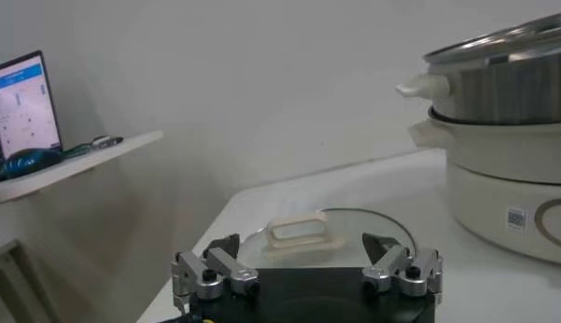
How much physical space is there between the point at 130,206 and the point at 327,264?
70.2cm

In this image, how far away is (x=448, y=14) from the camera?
0.617m

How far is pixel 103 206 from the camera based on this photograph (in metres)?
0.909

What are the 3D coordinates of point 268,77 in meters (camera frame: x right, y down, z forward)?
(-0.028, -0.196, 0.719)

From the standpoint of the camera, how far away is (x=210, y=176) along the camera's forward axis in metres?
0.817

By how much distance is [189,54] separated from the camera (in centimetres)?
73.6

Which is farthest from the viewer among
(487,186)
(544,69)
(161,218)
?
(161,218)

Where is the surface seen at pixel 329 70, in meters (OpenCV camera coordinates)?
(0.109, -0.204, 0.691)

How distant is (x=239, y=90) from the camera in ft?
2.426

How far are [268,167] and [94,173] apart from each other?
51.2 centimetres

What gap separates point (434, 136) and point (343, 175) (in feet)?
1.141

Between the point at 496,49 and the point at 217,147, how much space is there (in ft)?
2.094

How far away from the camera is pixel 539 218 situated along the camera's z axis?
275 millimetres

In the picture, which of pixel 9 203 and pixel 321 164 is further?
pixel 9 203

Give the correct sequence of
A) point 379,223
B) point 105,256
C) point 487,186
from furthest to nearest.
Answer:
point 105,256 > point 379,223 > point 487,186

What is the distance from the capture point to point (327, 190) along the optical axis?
0.635 m

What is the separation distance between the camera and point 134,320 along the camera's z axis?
1.018 metres

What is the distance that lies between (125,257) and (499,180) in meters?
0.993

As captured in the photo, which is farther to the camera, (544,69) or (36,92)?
(36,92)

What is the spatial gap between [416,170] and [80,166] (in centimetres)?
59.5

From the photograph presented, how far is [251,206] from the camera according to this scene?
2.191 ft

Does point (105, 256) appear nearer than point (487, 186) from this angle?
No

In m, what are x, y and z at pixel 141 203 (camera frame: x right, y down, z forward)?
(-0.399, 0.122, 0.880)
